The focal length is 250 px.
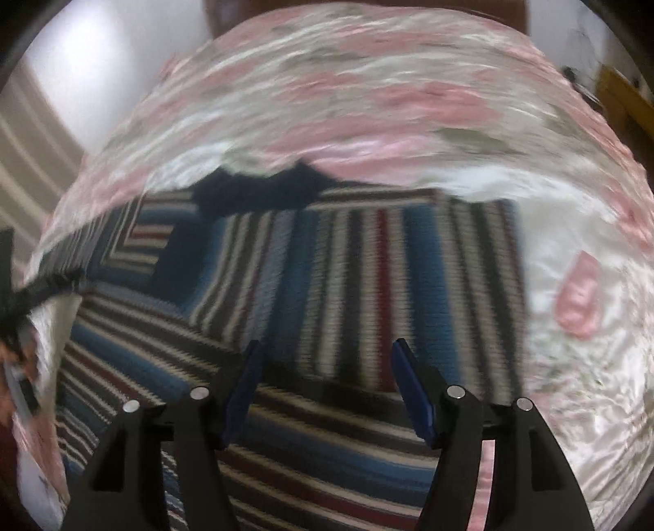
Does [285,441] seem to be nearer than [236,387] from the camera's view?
No

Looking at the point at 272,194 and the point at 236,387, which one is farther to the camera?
the point at 272,194

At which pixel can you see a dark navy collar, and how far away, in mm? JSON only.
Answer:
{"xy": [262, 192], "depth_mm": 270}

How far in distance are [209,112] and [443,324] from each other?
58.1cm

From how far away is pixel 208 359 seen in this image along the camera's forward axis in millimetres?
195

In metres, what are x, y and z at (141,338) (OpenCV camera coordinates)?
(-0.202, 0.066, 0.213)

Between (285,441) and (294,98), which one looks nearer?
(285,441)

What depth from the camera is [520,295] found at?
149mm

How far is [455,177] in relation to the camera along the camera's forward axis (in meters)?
0.220

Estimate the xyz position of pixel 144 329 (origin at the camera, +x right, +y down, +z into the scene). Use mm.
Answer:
(-201, 57, 219)

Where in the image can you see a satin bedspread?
(593, 368)

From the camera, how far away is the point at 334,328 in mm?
183

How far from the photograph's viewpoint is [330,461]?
0.137 metres

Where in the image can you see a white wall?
(102,61)

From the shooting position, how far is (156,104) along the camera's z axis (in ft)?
1.739

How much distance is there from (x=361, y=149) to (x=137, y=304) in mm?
328

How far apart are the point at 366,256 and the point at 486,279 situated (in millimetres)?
101

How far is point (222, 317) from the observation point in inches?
8.20

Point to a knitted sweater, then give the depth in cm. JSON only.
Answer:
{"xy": [360, 278], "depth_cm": 19.6}

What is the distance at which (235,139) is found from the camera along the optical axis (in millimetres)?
339

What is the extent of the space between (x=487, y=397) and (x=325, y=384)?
114mm
